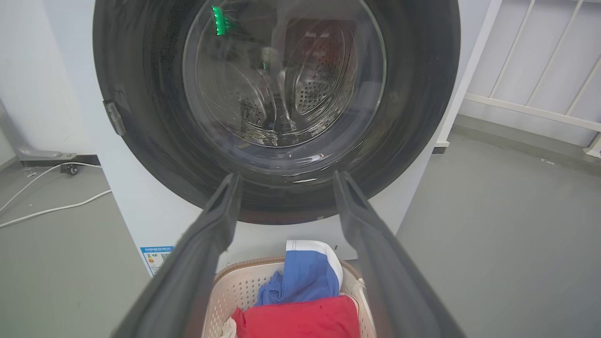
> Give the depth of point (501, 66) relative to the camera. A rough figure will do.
Its depth is about 1.36m.
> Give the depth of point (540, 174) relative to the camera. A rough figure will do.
Its depth is about 1.09m.
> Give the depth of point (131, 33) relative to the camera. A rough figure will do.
Its depth is about 0.26m.
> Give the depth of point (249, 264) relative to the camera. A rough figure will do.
Its depth is about 0.45m.
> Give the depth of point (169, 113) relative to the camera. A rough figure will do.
Its depth is about 0.33m.
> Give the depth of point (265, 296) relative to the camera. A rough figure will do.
Its depth is about 0.44m.
